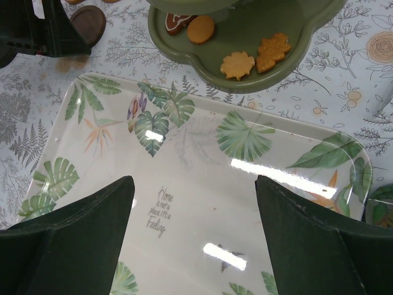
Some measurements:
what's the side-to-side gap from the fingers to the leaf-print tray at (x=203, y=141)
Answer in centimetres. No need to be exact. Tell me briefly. It comes to 1 centimeter to the right.
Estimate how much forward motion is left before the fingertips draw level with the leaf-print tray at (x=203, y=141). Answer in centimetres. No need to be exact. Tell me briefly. 13 centimeters along the approach axis.
